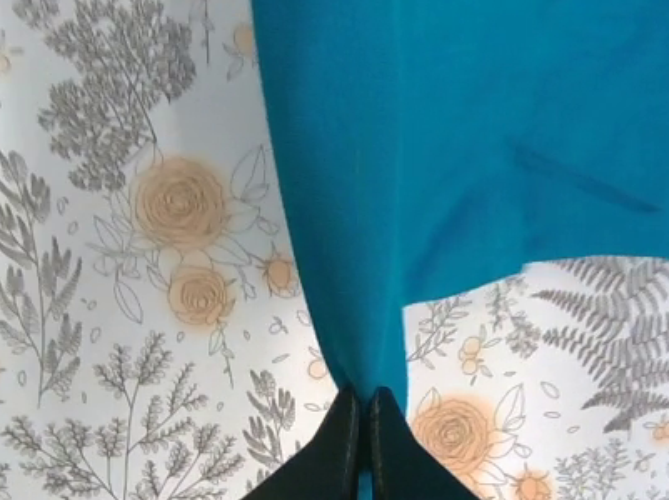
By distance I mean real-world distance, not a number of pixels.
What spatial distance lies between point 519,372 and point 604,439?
6.3 cm

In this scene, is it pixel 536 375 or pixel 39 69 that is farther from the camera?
pixel 536 375

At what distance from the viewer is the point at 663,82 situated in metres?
0.32

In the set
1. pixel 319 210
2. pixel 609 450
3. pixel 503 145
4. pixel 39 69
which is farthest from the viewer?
pixel 609 450

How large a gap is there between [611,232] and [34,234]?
0.27m

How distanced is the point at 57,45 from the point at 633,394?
0.32 m

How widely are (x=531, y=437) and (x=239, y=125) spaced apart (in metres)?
0.21

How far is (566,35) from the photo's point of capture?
31.3 centimetres

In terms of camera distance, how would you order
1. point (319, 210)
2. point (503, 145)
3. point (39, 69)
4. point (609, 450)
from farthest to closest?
point (609, 450)
point (503, 145)
point (39, 69)
point (319, 210)

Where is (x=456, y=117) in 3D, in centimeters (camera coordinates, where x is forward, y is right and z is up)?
(30.4, 5.6, 6.0)

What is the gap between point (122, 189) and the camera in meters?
0.29

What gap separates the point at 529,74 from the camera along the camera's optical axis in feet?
1.02

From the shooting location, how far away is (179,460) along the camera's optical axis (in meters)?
0.30

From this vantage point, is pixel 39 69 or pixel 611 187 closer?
pixel 39 69

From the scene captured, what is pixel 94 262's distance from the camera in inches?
11.59

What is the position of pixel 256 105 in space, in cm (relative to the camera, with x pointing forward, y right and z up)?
(30.1, -3.4, 6.3)

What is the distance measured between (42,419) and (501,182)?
0.24 meters

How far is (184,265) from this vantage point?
0.30m

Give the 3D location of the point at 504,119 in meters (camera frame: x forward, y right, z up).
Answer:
(0.309, 0.080, 0.061)

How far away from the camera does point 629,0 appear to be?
31.7 cm

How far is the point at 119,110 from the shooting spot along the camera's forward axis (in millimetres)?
293

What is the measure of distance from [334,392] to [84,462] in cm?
11.9

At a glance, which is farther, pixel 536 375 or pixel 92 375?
pixel 536 375
